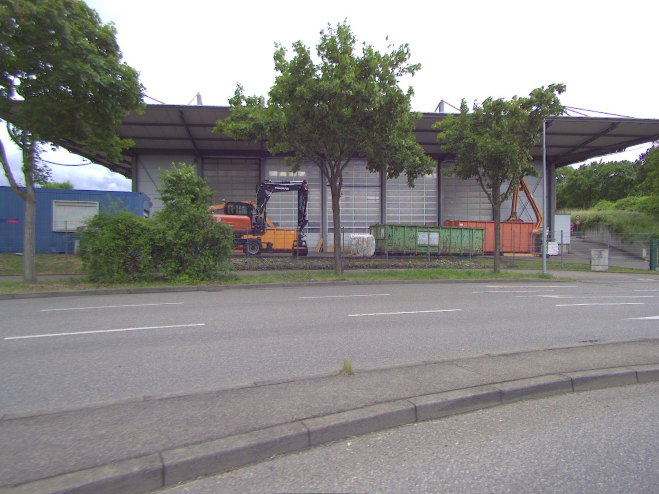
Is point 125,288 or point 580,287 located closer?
point 125,288

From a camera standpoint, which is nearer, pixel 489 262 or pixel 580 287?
pixel 580 287

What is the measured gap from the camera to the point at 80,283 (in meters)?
12.5

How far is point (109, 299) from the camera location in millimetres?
10413

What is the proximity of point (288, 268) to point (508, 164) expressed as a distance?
1113 cm

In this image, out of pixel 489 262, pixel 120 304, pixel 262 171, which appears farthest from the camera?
pixel 262 171

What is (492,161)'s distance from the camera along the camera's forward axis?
18.3 metres

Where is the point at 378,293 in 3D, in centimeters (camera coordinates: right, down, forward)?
(142, 132, 1190)

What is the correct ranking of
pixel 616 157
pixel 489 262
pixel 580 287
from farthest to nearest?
pixel 616 157 > pixel 489 262 > pixel 580 287

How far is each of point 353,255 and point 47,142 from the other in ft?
48.0

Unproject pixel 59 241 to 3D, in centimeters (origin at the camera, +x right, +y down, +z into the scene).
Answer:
(-1263, -24, 1868)

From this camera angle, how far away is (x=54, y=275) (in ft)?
45.5

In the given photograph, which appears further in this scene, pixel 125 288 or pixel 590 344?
pixel 125 288

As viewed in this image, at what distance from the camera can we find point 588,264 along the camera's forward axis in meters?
22.7

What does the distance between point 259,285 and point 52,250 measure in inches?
451

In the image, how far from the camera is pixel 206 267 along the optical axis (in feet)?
48.5

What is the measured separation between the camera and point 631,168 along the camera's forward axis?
62124mm

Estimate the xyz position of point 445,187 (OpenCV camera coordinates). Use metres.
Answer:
(10.00, -4.96, 35.16)

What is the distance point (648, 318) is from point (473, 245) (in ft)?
54.6

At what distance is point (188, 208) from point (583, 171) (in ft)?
272

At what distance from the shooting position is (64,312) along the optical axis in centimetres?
818

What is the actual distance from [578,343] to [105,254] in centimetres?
1353

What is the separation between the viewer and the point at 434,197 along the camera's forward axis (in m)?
35.0
